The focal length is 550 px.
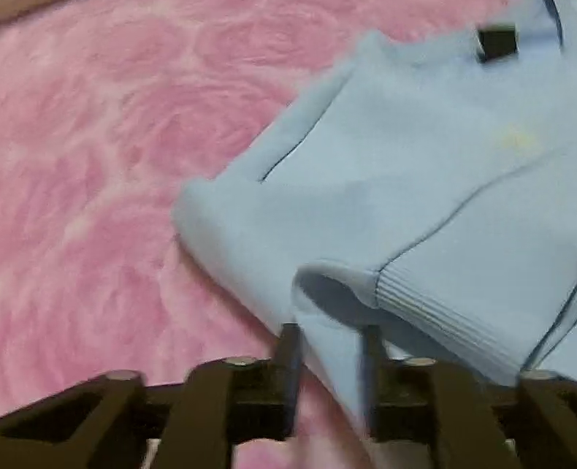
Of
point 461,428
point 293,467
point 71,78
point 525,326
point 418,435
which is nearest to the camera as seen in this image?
point 461,428

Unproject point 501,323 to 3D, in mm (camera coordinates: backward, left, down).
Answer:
(-157, -65, 28)

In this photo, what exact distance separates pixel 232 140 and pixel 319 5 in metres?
0.210

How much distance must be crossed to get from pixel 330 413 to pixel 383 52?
247 millimetres

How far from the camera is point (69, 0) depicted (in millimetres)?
550

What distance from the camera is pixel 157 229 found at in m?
0.277

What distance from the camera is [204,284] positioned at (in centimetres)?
24.7

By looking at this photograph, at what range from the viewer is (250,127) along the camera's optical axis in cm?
33.3

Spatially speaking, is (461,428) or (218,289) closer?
(461,428)

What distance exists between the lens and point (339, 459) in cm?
18.1

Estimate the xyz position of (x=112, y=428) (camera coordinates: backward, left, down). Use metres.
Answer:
(-0.079, 0.028, 0.030)

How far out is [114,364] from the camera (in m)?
0.220

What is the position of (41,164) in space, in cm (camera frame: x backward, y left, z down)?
(-33.5, 16.5, -4.4)

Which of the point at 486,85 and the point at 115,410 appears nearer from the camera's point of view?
the point at 115,410

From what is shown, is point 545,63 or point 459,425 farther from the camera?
point 545,63

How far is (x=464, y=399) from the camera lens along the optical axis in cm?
8.5

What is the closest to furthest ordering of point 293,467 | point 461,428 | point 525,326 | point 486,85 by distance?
point 461,428, point 525,326, point 293,467, point 486,85

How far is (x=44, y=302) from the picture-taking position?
0.818 ft

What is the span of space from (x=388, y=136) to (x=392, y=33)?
0.589 feet

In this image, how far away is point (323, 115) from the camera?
0.290m

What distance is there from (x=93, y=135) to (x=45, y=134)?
4.5 centimetres

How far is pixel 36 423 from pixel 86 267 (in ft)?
0.635

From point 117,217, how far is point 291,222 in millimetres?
117
